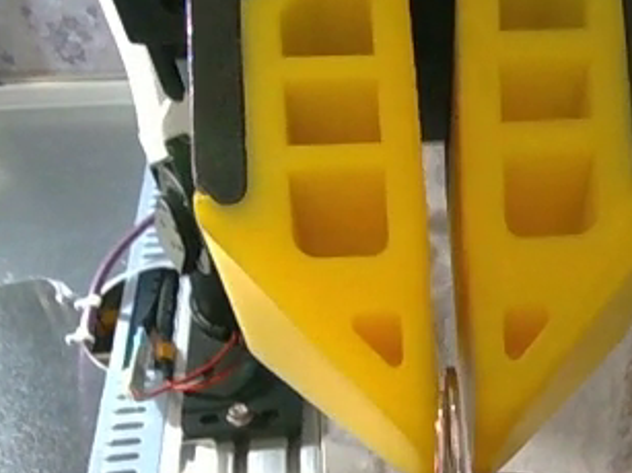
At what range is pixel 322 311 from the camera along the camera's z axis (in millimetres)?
88

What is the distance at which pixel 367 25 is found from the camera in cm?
9.9

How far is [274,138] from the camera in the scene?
92 mm

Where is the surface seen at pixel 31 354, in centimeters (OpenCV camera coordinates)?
(-17.7, 7.5, 54.0)

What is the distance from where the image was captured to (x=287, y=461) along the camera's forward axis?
0.469 metres

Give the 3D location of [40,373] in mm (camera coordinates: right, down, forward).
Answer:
(-168, 85, 529)

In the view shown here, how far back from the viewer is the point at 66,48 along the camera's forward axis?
773 millimetres

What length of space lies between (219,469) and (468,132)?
41.0 cm

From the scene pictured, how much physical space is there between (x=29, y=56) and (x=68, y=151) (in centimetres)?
13.9

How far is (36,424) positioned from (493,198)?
0.465 meters

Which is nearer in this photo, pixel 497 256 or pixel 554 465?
pixel 497 256

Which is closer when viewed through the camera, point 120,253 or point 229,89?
point 229,89

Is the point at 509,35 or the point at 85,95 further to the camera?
the point at 85,95

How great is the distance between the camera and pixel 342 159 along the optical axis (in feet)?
0.297

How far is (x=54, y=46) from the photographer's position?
2.531 ft

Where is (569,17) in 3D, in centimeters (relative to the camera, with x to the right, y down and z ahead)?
(3.1, -2.7, 9.6)

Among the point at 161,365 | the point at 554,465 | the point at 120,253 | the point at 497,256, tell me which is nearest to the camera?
the point at 497,256

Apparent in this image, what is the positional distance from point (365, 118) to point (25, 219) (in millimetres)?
583

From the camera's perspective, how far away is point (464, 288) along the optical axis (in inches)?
3.55

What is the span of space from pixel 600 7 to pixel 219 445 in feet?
1.394

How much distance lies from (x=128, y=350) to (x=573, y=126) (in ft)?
1.570

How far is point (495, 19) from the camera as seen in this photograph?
9.3 centimetres

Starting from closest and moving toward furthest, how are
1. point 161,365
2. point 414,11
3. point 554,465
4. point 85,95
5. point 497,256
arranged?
1. point 497,256
2. point 414,11
3. point 554,465
4. point 161,365
5. point 85,95
